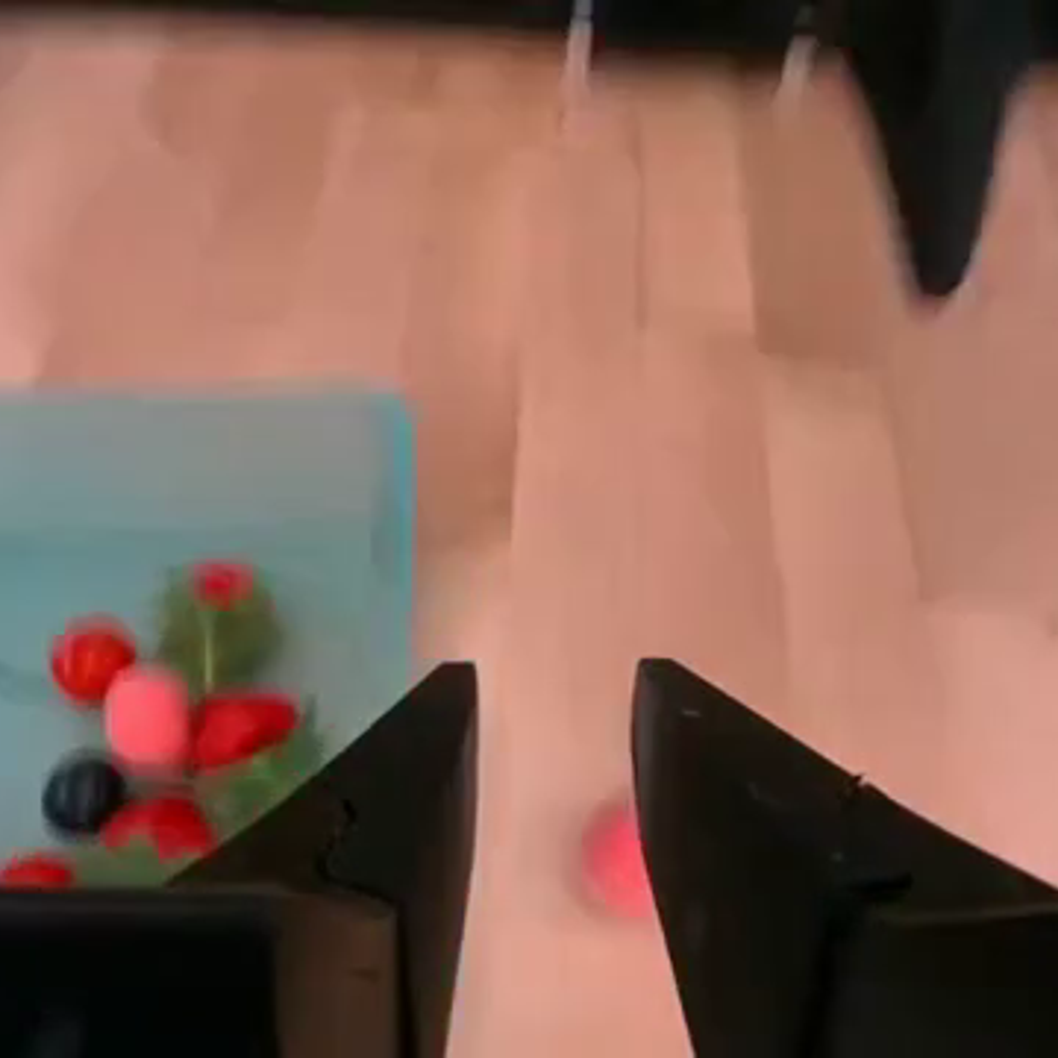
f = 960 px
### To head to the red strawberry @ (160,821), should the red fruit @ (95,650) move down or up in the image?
down

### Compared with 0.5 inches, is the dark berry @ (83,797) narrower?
No.

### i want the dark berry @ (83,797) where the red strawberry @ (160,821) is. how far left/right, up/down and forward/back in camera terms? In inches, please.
right 1.0, down 0.1, back 0.4

